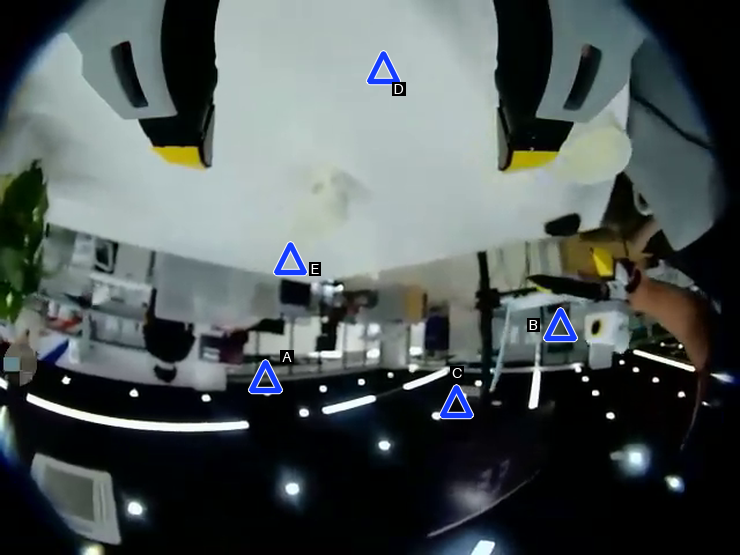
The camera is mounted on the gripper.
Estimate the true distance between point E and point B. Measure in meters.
approximately 7.01 metres

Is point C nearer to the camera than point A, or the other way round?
point C

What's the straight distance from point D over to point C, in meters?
approximately 5.77 metres

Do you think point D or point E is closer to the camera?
point D

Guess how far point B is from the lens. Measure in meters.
approximately 4.77 metres

